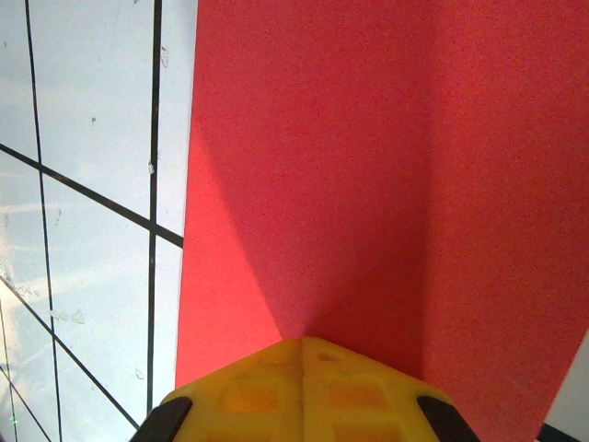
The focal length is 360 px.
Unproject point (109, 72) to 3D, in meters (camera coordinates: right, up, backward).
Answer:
(-0.065, 0.054, -0.128)

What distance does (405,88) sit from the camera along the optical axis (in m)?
0.068

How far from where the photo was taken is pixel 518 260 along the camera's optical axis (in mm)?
61

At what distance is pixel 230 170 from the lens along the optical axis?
0.099m

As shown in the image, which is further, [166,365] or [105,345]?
[105,345]

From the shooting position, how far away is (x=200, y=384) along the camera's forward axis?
0.226 ft

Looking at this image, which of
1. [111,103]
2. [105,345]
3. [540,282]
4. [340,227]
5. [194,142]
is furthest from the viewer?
[105,345]

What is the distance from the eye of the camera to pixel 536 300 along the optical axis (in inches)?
2.40

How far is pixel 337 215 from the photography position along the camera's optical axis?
82 millimetres

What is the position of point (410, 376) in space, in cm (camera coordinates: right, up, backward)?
(2.5, -3.2, -7.7)

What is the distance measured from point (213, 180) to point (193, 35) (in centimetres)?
4.0

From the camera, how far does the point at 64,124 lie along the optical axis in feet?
0.513

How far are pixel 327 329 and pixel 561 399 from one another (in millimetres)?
47

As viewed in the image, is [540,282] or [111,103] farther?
[111,103]

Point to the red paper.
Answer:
(368, 166)

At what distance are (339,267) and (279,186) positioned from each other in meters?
0.025

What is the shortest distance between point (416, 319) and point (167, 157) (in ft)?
0.289

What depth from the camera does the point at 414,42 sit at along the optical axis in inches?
2.57
